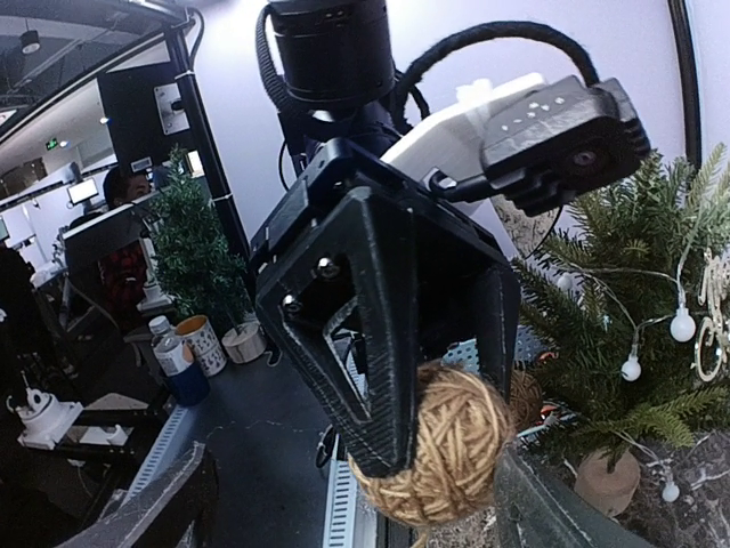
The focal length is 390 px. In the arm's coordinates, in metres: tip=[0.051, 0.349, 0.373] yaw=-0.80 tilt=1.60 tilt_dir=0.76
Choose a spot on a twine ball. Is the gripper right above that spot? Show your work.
Twine ball: at (464, 421)
Spot straight below the gripper: (361, 485)
Error right in the picture ≈ 0.030 m
Error up in the picture ≈ 0.010 m
Picture right, in the arm's axes = (cos(yaw), sin(yaw)) = (cos(-0.80), sin(-0.80)) = (0.697, -0.717)
Picture up, in the arm's axes = (-sin(yaw), cos(yaw)) = (0.717, 0.697)
Move = error right × picture right + error up × picture up = 0.030 × (0.697, -0.717) + 0.010 × (0.717, 0.697) = (0.028, -0.015) m
Goal = tip + move = (0.051, 0.349) + (0.028, -0.015) = (0.079, 0.334) m
Length of the move = √(0.028² + (-0.015)²) = 0.032 m
Lined up (within 0.02 m)? 0.032 ≥ 0.02, so no
